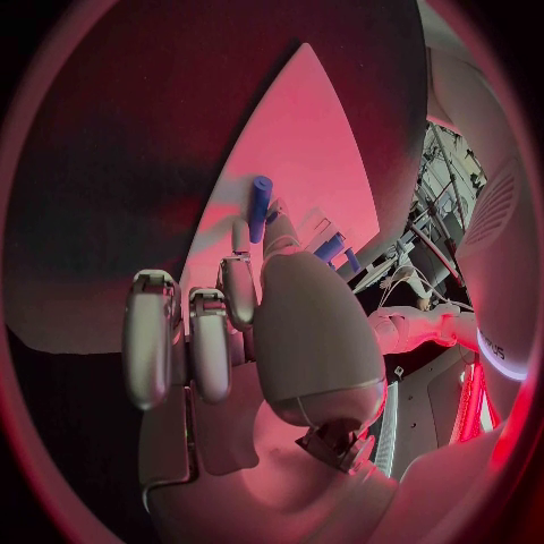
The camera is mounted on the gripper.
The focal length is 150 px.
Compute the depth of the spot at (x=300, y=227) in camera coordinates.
175mm
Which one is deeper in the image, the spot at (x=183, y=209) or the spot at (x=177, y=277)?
the spot at (x=177, y=277)
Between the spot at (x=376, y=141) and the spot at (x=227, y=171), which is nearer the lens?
the spot at (x=227, y=171)
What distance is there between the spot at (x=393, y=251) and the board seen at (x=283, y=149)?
1765mm
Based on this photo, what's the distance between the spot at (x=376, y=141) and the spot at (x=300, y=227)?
120mm
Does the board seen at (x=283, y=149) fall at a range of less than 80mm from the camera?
no
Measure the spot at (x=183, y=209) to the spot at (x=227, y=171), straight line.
41mm
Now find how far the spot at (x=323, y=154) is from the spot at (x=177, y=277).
174mm
